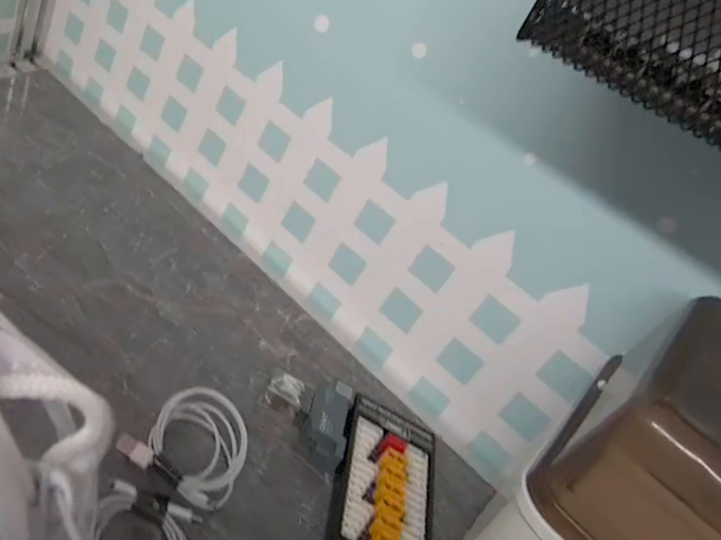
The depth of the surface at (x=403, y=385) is 73.3 centimetres.
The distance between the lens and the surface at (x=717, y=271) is 59.2 centimetres.
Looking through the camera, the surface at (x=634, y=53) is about 40.1 centimetres away.
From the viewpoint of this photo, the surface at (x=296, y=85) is 68.9 centimetres away.
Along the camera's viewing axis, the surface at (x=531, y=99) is 60.5 centimetres out.
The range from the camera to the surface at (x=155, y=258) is 65.1 centimetres.
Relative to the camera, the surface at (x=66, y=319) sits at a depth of 54.7 centimetres.
